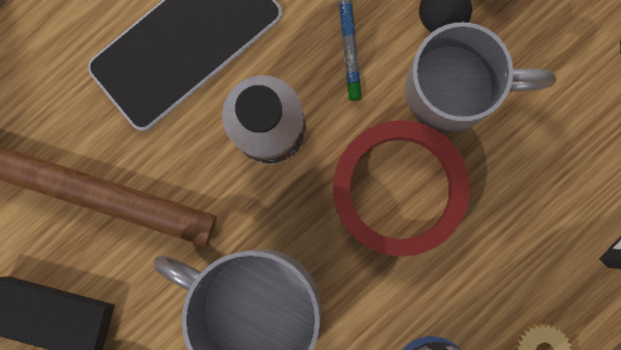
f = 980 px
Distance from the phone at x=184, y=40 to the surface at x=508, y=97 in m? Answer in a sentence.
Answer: The distance is about 0.254 m.
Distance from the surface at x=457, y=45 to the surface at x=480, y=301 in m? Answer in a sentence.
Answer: The distance is about 0.195 m.
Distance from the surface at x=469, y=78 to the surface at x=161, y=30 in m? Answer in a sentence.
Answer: The distance is about 0.240 m.
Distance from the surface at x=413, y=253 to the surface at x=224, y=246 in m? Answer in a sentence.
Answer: The distance is about 0.145 m.
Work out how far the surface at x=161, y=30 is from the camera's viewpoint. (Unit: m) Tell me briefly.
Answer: Looks like 0.758 m.
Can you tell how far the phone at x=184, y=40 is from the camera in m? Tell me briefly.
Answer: 0.757 m, roughly.
